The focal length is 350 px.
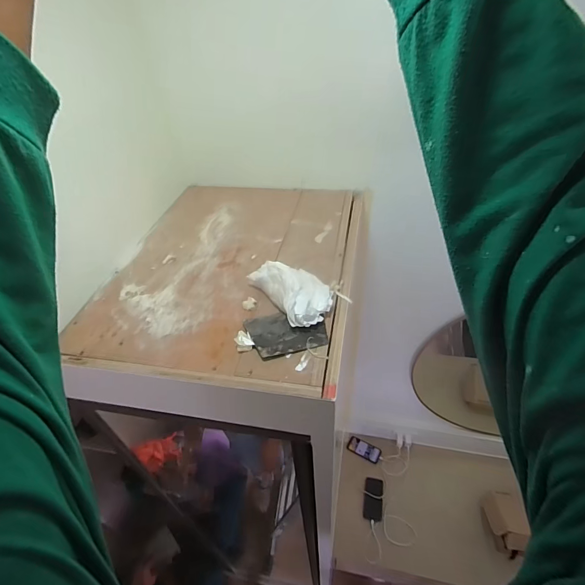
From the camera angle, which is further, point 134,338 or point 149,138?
point 149,138

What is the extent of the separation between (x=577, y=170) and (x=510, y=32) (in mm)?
81

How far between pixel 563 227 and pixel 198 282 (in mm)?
636

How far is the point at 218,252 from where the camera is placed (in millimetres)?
796

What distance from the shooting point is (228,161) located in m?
0.960

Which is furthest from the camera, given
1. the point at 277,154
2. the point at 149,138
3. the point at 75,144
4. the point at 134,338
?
the point at 277,154

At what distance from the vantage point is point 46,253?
25.0 centimetres

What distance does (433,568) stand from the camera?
137.7 centimetres

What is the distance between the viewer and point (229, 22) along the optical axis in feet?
2.591

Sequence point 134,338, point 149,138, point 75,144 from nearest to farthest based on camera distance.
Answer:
point 134,338 < point 75,144 < point 149,138

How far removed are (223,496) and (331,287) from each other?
1.747 m

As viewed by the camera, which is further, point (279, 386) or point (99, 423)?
point (99, 423)

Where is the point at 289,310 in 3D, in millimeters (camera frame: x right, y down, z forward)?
(-6, 31, 594)

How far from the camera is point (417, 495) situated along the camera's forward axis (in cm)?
158.8

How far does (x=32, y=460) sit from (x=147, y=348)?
429 millimetres

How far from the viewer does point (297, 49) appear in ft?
2.691

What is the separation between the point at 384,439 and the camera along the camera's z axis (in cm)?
176.9

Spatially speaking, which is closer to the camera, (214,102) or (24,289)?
(24,289)

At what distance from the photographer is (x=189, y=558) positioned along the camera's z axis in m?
1.704

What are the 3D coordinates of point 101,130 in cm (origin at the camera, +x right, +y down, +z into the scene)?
(-43.2, -36.6, 79.2)

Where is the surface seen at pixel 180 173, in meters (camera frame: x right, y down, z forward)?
(-0.299, -0.316, 0.933)

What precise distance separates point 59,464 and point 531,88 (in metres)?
0.342

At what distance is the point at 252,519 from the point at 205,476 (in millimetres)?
567
